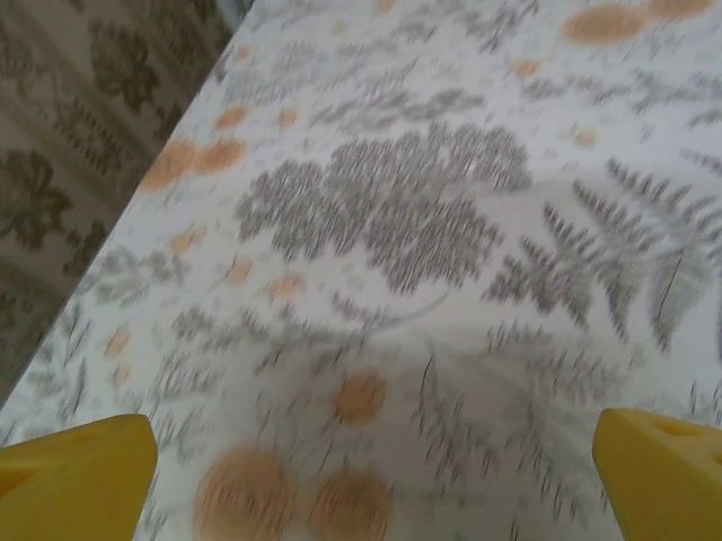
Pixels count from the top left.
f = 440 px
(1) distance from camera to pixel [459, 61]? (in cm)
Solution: 27.0
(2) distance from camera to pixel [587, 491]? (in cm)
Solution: 13.4
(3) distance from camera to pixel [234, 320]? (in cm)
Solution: 20.6
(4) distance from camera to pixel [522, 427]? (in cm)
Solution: 14.9
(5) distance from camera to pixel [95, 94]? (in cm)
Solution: 33.4
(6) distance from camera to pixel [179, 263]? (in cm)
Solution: 23.7
